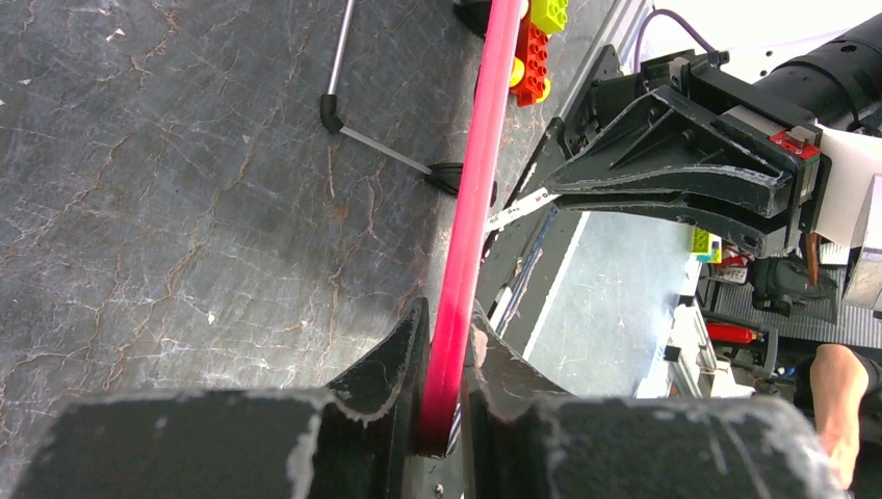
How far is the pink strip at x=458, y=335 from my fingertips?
46mm
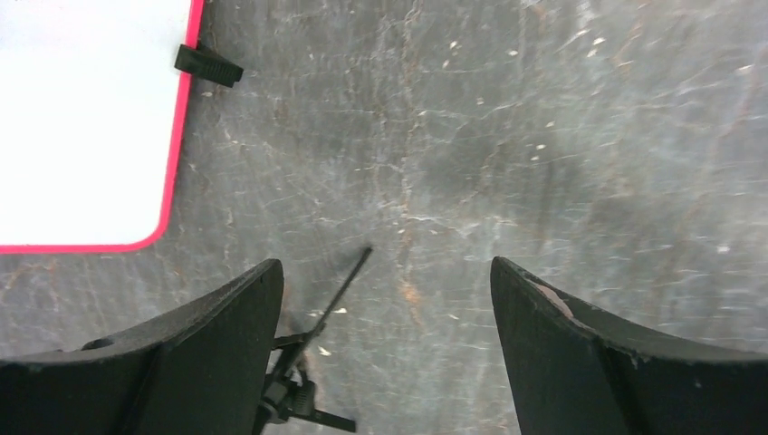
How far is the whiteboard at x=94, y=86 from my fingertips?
181mm
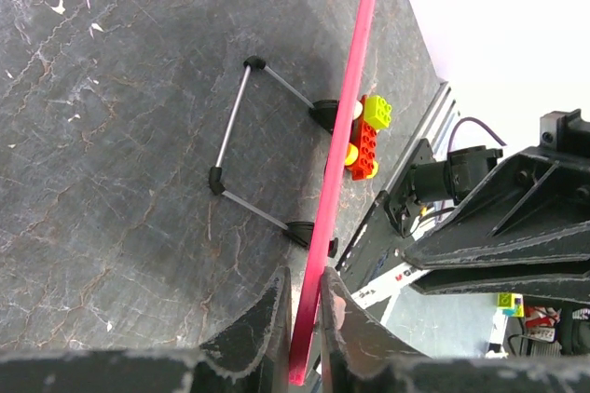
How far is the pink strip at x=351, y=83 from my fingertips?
76mm
